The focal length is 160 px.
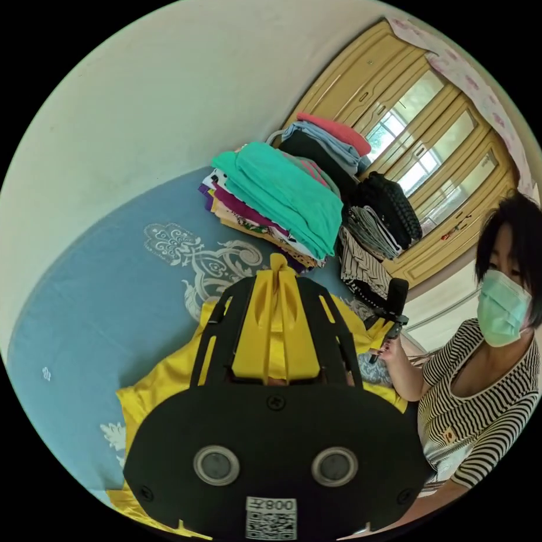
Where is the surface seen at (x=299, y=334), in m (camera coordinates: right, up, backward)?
(0.014, -0.031, -0.075)

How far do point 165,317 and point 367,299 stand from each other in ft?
1.968

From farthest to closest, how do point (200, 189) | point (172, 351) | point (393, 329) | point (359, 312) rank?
point (359, 312)
point (200, 189)
point (393, 329)
point (172, 351)

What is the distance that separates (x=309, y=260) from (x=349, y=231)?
0.455 m

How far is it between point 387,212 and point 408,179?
20.28 inches

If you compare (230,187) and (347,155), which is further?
(347,155)

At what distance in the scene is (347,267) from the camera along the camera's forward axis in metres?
0.524

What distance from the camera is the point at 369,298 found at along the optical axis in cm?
52.3

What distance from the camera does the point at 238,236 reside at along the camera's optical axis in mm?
413

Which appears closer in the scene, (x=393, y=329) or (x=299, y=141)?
(x=393, y=329)

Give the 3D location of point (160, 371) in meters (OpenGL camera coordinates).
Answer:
(-0.159, -0.140, -0.176)

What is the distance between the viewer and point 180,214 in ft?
1.181

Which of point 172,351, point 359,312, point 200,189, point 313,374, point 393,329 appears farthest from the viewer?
point 359,312

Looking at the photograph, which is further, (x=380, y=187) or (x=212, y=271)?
(x=380, y=187)

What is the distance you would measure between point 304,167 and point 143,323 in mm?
675

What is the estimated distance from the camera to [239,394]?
0.155ft

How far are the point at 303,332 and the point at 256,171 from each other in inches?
14.14

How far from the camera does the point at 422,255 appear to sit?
3.399ft

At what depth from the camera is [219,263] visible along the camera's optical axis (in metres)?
0.346

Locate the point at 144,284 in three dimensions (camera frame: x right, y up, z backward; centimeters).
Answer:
(-22.3, -2.2, -24.1)

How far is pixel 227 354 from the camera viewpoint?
0.066 m

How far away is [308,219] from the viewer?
1.109ft

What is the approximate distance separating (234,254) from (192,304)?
0.153 m
